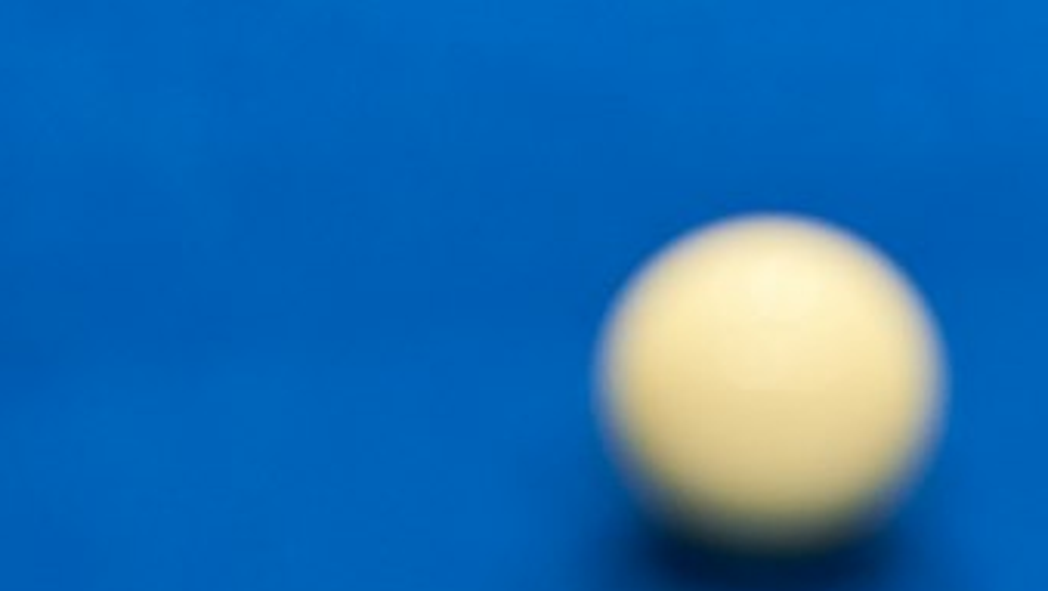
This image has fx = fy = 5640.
From the viewpoint of this photo, the white cue ball at x=771, y=385 is 105 cm away.
distance from the spot at pixel x=833, y=177 to the white cue ball at x=771, y=385 is roughly 10 cm
The estimated depth of the spot at pixel x=833, y=177 from the camera is 114 cm.
The distance separating the spot at pixel x=248, y=199 and the spot at pixel x=613, y=552 is roughly 12 cm.
The z-distance from the camera to the spot at pixel x=805, y=539 is 106 cm.
The spot at pixel x=248, y=199 appears at a camera distance of 114 cm.
The depth of the spot at pixel x=613, y=552 is 107 cm.
